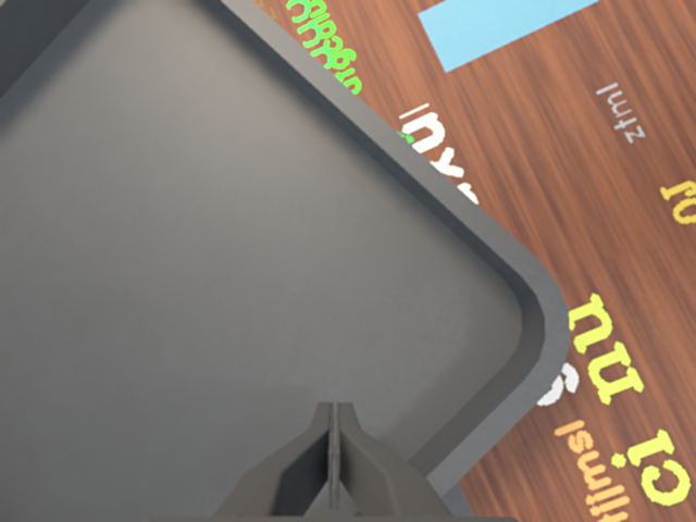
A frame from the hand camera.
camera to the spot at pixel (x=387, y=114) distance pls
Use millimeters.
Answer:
164 mm
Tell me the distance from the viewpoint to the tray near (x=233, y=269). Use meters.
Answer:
0.164 m
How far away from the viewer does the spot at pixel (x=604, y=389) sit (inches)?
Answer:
5.8 in
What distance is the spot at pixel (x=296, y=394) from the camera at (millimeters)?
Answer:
158 mm
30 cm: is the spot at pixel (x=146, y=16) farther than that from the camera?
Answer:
no
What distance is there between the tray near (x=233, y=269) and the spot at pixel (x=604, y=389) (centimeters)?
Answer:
14.8 cm
